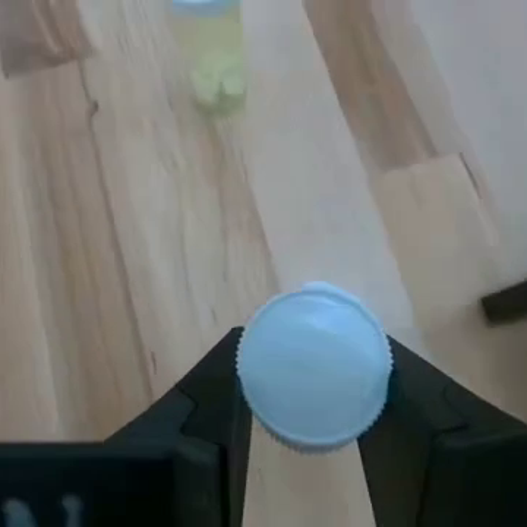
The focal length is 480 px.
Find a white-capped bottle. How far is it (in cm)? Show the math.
Pixel: (315, 365)
Edges: (279, 295), (352, 440)
Size in pixels = √((352 - 279)² + (440 - 295)²) = 162 px
Physical size ≈ 2.8 cm
Depth = focal length · physical size / size in pixels = 480 · 2.8 / 162 = 8.3 cm
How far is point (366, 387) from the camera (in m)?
0.08
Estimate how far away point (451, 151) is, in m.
0.18
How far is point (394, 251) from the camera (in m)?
0.18
